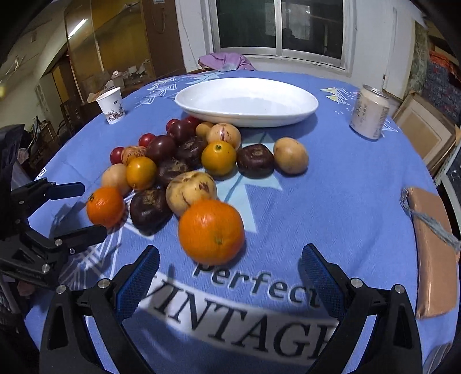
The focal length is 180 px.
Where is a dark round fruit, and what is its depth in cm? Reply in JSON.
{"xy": [255, 160], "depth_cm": 18.2}
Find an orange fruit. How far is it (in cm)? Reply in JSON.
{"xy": [210, 229], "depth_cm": 10.8}
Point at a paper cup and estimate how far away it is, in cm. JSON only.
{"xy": [109, 101], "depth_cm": 31.3}
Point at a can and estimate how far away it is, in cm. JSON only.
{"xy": [370, 112], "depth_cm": 20.0}
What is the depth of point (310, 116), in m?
0.284
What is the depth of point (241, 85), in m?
0.361
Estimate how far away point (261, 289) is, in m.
0.113
